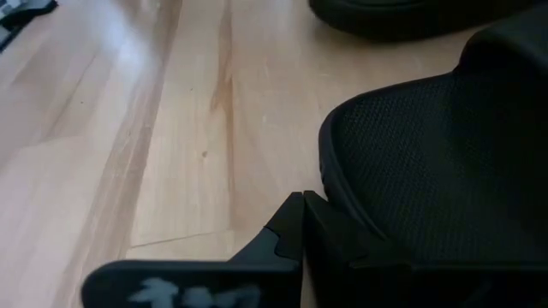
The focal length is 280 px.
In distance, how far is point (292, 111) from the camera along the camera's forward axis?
14.3 centimetres

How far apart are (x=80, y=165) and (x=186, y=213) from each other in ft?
0.265

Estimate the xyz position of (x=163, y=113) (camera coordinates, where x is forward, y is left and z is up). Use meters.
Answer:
(0.165, 0.067, 0.025)

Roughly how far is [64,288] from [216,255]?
6.4 cm

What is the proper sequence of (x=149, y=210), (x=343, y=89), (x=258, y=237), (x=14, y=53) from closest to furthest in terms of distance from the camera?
(x=258, y=237)
(x=149, y=210)
(x=343, y=89)
(x=14, y=53)

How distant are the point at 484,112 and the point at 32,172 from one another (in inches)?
8.74

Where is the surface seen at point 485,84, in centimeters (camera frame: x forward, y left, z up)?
(10.1, -7.8, 2.6)

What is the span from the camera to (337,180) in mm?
94

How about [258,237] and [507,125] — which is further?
[507,125]

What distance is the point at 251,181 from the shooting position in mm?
121

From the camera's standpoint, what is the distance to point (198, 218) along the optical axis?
0.115 meters

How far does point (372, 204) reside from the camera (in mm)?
87

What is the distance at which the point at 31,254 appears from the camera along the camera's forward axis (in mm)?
123

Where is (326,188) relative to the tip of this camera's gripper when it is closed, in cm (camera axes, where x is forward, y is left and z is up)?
(-1.0, -0.8, 0.6)

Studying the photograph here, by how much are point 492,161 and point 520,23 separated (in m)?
0.042

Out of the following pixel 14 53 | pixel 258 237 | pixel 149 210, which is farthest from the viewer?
pixel 14 53

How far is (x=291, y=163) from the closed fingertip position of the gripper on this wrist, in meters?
0.020

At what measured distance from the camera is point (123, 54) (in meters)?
0.222

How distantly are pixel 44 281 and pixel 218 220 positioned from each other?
0.254 ft

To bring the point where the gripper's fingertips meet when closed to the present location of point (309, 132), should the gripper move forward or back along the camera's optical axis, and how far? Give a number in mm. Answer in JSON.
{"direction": "forward", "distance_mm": 22}

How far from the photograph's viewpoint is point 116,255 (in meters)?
0.115

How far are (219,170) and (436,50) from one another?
134mm

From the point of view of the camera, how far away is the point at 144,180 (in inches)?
5.31

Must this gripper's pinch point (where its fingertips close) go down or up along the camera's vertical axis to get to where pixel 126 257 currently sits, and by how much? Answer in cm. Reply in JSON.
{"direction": "down", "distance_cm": 2.4}

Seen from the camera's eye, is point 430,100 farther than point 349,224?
Yes

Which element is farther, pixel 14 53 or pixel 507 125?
pixel 14 53

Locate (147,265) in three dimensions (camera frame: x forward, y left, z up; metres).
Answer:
(0.034, 0.016, -0.014)
